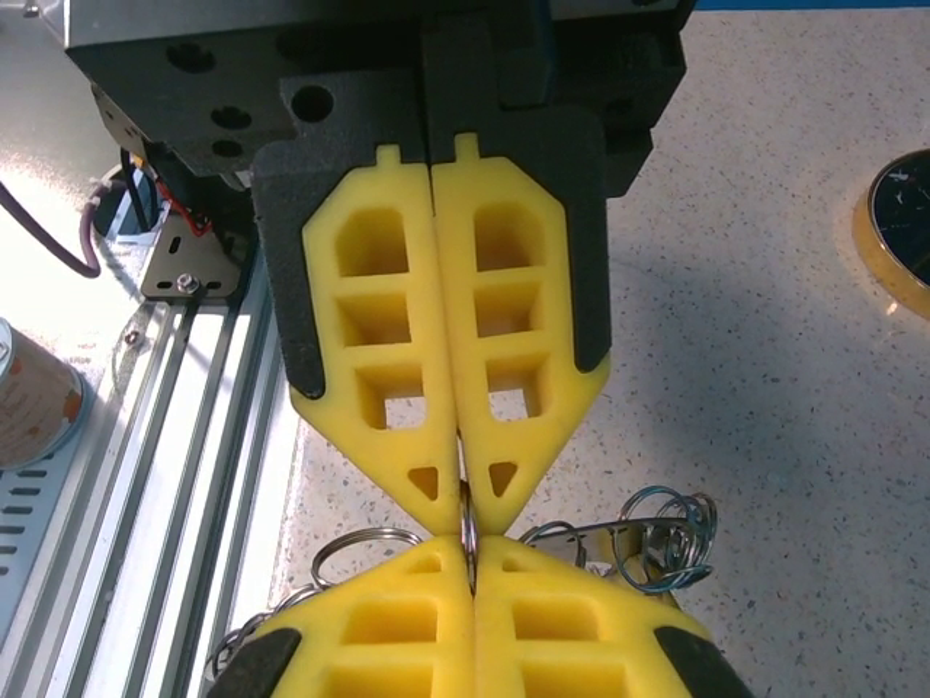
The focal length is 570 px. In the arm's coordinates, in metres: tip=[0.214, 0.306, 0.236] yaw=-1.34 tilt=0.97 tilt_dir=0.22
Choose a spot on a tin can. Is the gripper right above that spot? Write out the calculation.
Tin can: pixel (44, 396)
Where the gripper would land: (473, 640)
Gap right in the image: about -0.243 m
Gap up in the image: about 0.124 m
Image right, in the arm's axes = (cos(yaw), sin(yaw)) = (cos(-1.34), sin(-1.34)) = (0.229, -0.973)
Image up, in the arm's axes = (-sin(yaw), cos(yaw)) = (0.973, 0.229)
Move = gap right * image right + gap up * image up = -0.243 * (0.229, -0.973) + 0.124 * (0.973, 0.229) = (0.065, 0.265) m
Goal = tip + move = (0.214, 0.306) + (0.065, 0.265) = (0.279, 0.571) m
Distance to move = sqrt(0.065^2 + 0.265^2) = 0.273 m
Lined up (within 0.02 m)? 0.273 >= 0.02, so no
